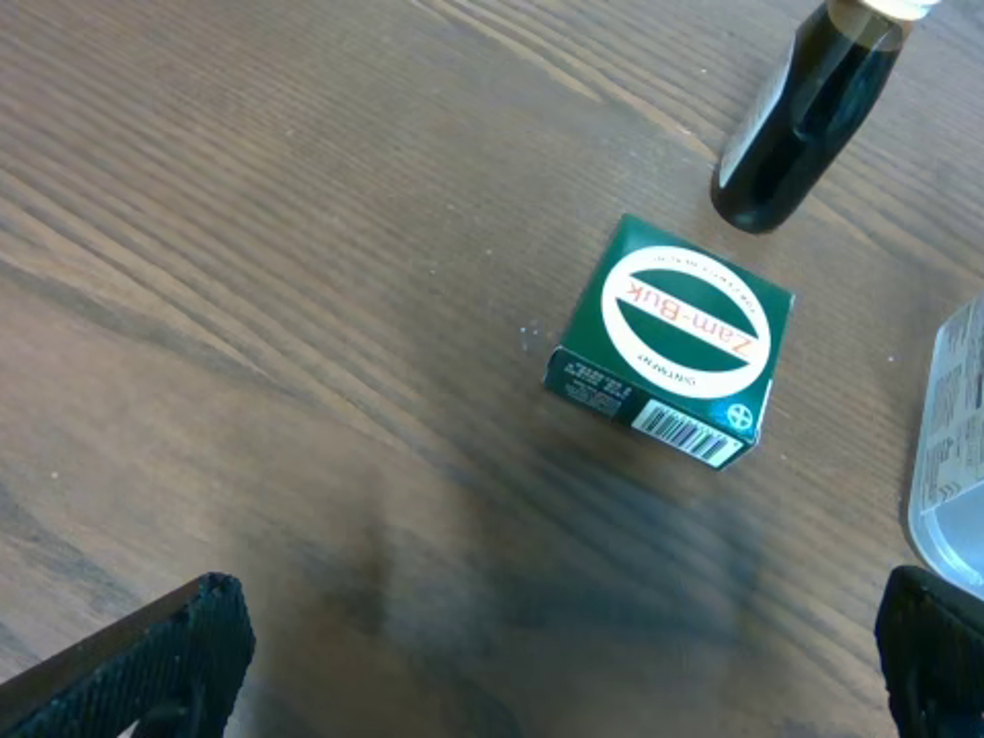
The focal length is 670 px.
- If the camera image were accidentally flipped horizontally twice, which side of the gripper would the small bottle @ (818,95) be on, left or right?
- Right.
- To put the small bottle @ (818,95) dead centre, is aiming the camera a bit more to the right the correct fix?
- Yes.
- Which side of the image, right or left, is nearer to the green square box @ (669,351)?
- Right.
